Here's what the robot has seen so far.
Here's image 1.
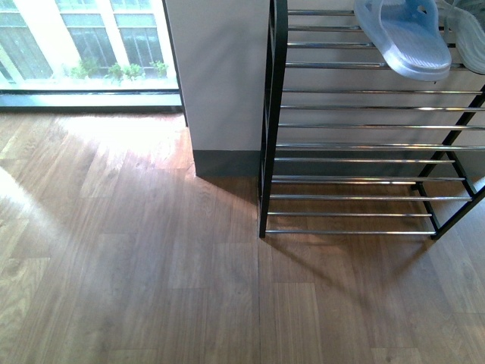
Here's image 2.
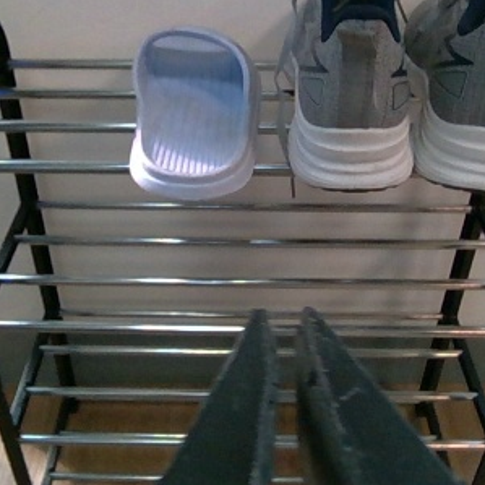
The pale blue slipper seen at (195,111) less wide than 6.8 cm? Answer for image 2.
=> No
